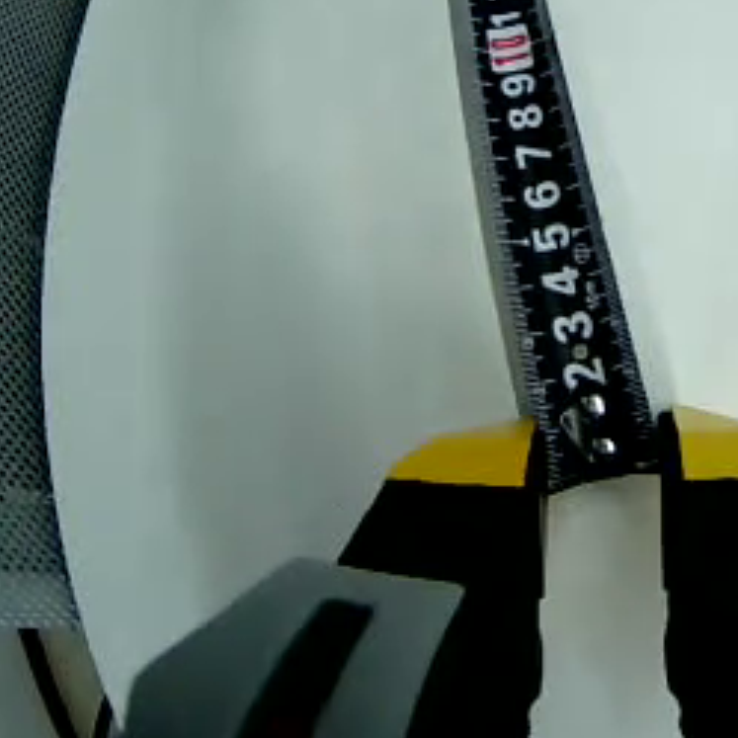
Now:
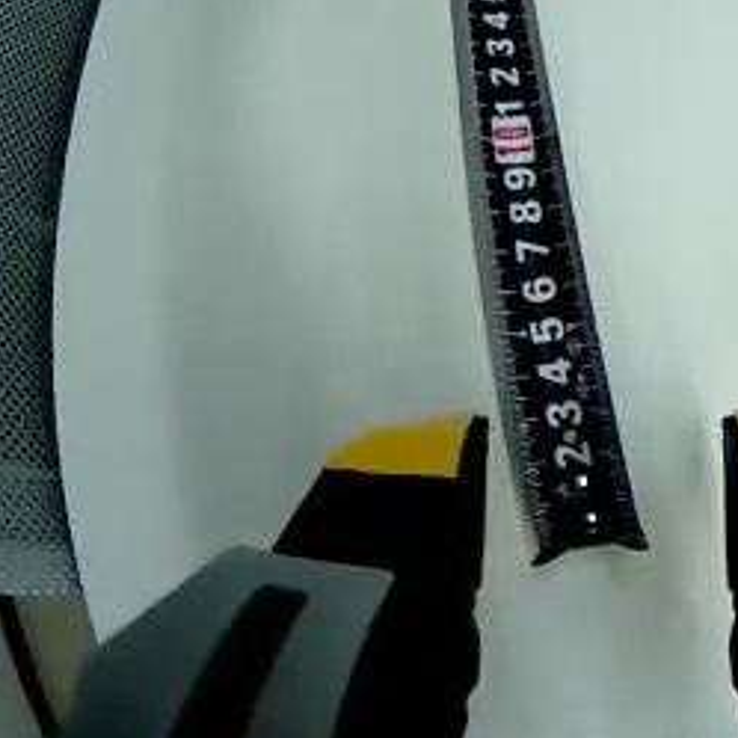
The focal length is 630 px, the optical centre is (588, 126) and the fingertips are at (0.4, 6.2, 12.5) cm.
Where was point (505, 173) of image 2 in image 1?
[517, 153]
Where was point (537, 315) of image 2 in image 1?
[564, 310]
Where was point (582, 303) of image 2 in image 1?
[610, 295]
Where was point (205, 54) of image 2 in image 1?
[196, 53]
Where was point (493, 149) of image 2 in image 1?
[502, 130]
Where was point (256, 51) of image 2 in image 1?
[247, 47]
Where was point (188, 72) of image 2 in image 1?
[177, 72]
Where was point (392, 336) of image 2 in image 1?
[400, 342]
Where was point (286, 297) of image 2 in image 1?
[285, 305]
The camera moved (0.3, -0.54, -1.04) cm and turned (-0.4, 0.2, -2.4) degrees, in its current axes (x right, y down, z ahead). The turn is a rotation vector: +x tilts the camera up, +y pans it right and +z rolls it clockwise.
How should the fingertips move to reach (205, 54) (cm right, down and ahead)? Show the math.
Match in image 1: (196, 53)
Lens distortion: too large to triangulate
Depth ≈ 19.5 cm
Right of the camera ≈ -13.7 cm
Down from the camera ≈ -2.6 cm
From the fingertips = (right, down, depth) - fingertips = (-13.7, -2.6, 19.5) - (0.4, 6.2, 12.5) = (-14.1, -8.8, 7.0) cm
Would closing now pinch that exact spot? no
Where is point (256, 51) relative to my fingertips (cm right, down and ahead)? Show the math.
Match in image 1: (247, 47)
Lens distortion: significant, but it mostly cancels in the depth
Corrected for the turn = (247, 47) rotated by (0.4, -0.2, 2.4) degrees = (248, 28)
Parallax in y = 28 - 51 = -23 px
Pixels from centre = 28 - 126 = -98 px
Depth = (focal length * move down - pixels from centre * move ahead) / parallax = (630 * (-0.54) - (-98) * (-1.04)) / (-23) = (-340.2 - 101.92) / (-23) = -442.12 / (-23) = 19.2 cm
Right of the camera ≈ -11.3 cm
Down from the camera ≈ -2.5 cm
From the fingertips = (right, down, depth) - fingertips = (-11.3, -2.5, 19.2) - (0.4, 6.2, 12.5) = (-11.7, -8.7, 6.7) cm
Would closing now pinch that exact spot? no
